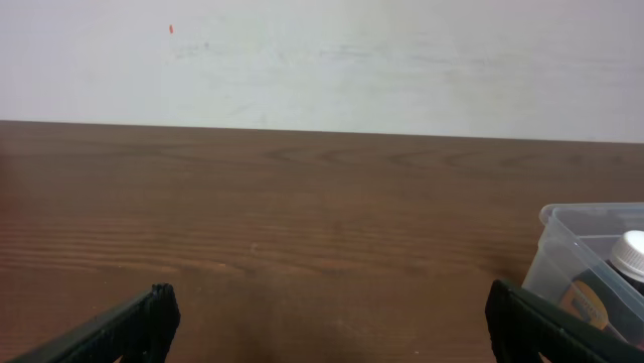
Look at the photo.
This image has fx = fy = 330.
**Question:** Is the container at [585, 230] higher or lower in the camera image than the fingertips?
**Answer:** higher

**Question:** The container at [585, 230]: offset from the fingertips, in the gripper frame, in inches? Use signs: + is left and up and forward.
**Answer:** -8.9, -3.5, 6.5

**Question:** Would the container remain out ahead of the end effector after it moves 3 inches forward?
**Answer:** yep

